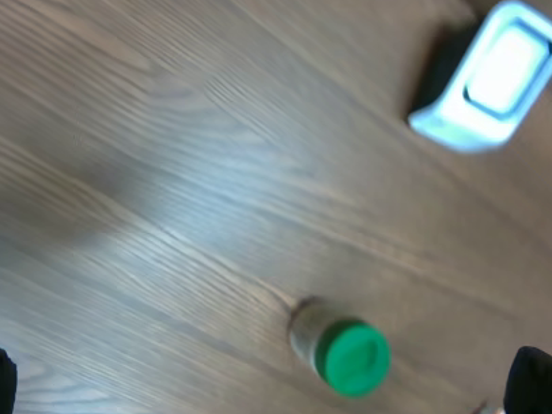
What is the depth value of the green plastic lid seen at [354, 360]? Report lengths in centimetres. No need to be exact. Depth: 39 centimetres.
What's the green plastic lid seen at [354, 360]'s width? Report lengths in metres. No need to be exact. Best guess: 0.06 metres.
